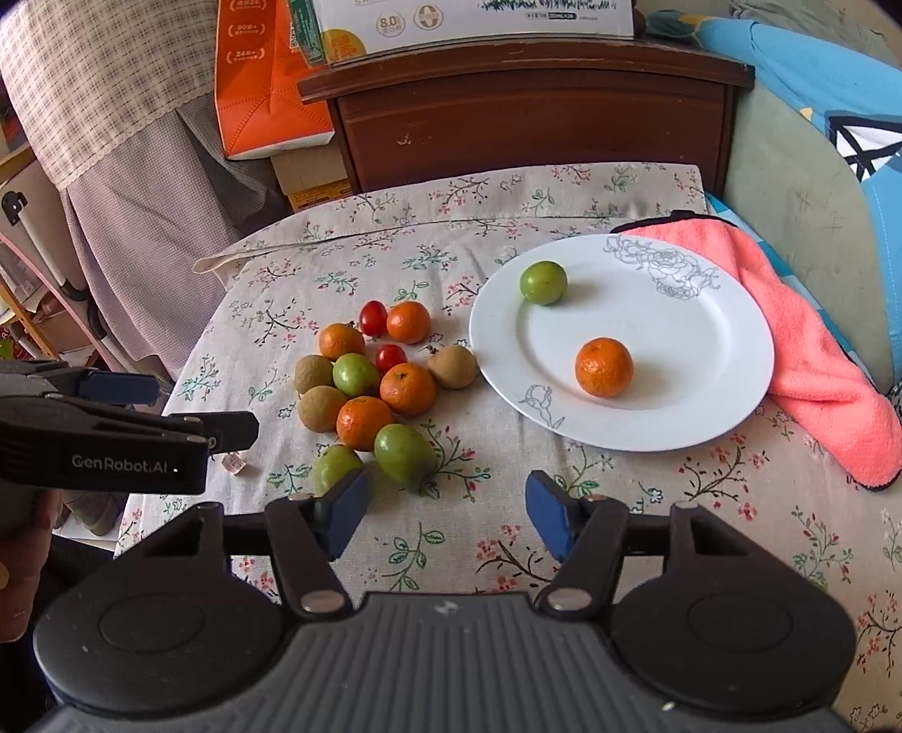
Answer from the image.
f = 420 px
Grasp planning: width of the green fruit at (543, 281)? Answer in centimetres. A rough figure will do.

About 3 cm

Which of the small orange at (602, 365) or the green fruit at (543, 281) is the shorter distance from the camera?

The small orange

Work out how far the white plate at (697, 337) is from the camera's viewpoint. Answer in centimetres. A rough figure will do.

About 24 cm

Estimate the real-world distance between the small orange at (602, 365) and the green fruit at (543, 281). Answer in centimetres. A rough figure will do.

About 9 cm

